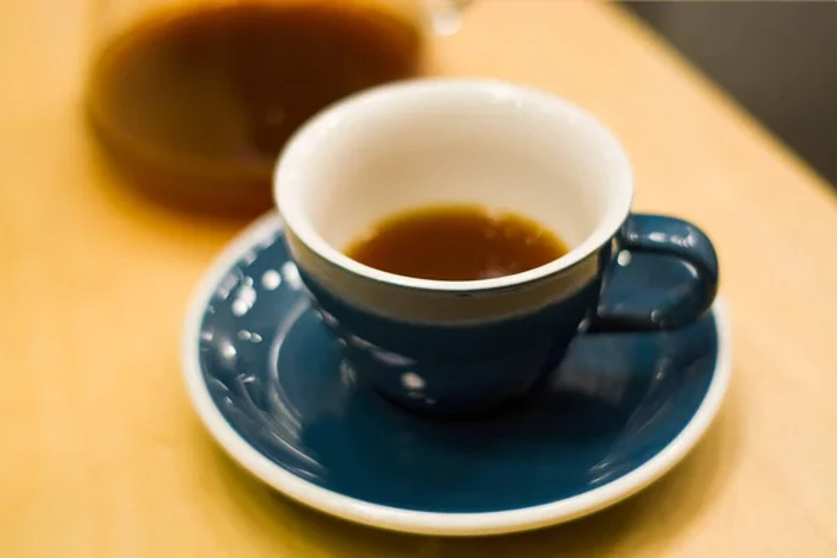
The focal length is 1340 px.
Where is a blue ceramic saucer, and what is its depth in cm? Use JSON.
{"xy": [426, 458], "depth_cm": 32.5}
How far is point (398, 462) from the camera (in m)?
0.32
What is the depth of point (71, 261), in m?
0.41
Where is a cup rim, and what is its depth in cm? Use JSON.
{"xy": [410, 92], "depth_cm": 36.2}
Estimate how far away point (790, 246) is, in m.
0.40
